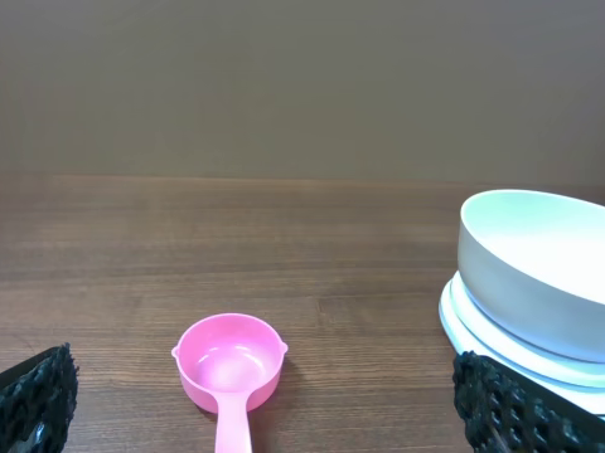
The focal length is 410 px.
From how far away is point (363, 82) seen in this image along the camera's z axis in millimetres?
572

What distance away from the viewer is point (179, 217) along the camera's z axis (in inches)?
19.42

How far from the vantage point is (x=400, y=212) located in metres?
0.55

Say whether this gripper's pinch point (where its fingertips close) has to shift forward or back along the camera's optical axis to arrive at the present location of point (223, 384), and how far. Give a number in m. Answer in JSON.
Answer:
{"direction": "forward", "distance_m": 0.191}

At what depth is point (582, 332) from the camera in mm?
262

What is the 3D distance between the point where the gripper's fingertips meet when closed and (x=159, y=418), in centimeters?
20.8

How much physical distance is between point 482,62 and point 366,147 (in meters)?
0.19

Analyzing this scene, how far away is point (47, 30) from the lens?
0.48 metres

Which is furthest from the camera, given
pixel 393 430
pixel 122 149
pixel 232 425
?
pixel 122 149

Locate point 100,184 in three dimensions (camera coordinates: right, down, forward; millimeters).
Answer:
(-285, -59, 556)

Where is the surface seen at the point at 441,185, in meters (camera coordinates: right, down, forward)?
(0.214, -0.063, 0.647)

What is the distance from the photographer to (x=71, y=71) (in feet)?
1.68

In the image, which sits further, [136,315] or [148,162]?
[148,162]

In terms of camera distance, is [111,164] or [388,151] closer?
[111,164]

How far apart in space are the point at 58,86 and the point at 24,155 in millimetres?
119

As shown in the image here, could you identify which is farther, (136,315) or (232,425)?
(136,315)

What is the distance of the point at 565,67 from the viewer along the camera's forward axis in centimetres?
59.9

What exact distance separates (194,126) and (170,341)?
34.7 centimetres

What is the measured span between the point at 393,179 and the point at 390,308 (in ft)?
1.04

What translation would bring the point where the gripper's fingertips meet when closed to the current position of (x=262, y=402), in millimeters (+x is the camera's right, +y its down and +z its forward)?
(-19, 81, 170)

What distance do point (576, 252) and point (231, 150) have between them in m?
0.43

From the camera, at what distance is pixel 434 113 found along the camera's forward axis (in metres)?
0.61

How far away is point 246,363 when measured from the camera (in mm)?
304

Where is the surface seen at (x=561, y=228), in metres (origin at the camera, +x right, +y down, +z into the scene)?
(0.234, 0.002, 0.383)

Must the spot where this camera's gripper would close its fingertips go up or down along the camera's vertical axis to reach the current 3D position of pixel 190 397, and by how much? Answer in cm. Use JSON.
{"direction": "down", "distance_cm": 7.8}

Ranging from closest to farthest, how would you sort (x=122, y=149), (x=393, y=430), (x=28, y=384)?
1. (x=28, y=384)
2. (x=393, y=430)
3. (x=122, y=149)

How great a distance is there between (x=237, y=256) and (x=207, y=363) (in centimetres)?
15.2
